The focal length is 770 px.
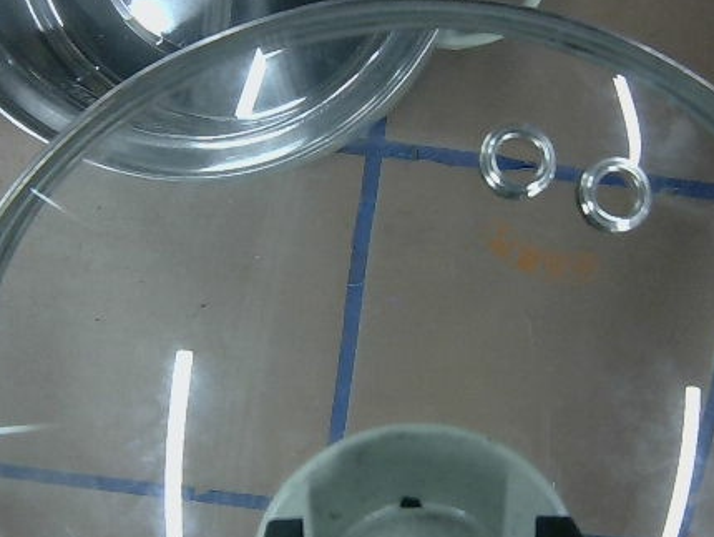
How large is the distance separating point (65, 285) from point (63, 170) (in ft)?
0.738

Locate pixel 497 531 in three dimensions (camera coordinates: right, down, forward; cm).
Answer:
(2.8, 5.2, 15.1)

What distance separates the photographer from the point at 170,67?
20.4 cm

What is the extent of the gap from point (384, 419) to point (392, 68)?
9.28 inches

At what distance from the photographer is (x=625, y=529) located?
0.490m

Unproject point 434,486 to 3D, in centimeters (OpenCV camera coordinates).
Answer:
(1.6, 4.4, 15.6)

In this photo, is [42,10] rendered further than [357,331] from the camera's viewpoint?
No

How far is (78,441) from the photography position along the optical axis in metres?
0.445

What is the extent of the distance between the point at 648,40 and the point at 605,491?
276mm

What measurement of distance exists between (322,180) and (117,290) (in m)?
0.133

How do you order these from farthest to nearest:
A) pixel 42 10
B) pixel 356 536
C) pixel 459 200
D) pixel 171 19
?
pixel 459 200 > pixel 171 19 > pixel 42 10 > pixel 356 536

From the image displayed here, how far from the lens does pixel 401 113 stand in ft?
1.504

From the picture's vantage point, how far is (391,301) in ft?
1.564

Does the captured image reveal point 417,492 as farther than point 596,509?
No

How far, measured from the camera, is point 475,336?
47.6cm

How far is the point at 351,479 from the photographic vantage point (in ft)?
0.517

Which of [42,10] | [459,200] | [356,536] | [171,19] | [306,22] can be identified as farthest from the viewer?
[459,200]

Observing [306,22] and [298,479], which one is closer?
[298,479]

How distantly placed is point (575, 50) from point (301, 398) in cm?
30.5

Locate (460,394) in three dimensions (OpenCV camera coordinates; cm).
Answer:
(6.4, 7.8, 47.7)

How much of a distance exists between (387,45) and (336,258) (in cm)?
16.4

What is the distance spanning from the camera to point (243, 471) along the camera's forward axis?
0.454 m

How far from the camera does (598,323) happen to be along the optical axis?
0.473 metres
